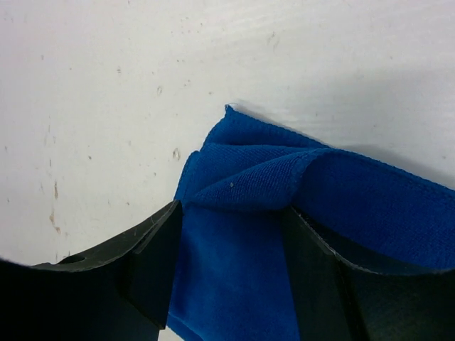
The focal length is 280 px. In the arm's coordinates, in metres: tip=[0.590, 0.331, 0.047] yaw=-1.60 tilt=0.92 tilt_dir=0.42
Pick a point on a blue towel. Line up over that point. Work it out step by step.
Blue towel: at (253, 168)
Where the gripper would land: (230, 208)
Offset right in the picture ~ 0.012 m
Offset up in the picture ~ 0.021 m
Picture right, in the arm's axes = (cos(yaw), sin(yaw)) = (cos(-1.60), sin(-1.60)) = (-0.029, -1.000)
Picture up, in the arm's axes = (-sin(yaw), cos(yaw)) = (1.000, -0.029)
Move = offset right * picture right + offset up * picture up = 0.012 * (-0.029, -1.000) + 0.021 * (1.000, -0.029) = (0.021, -0.013) m
New position = tip + move = (0.590, 0.331) + (0.021, -0.013) = (0.611, 0.318) m
Length of the move = sqrt(0.021**2 + (-0.013)**2) = 0.025 m
Already lined up (within 0.02 m)? 0.025 >= 0.02, so no
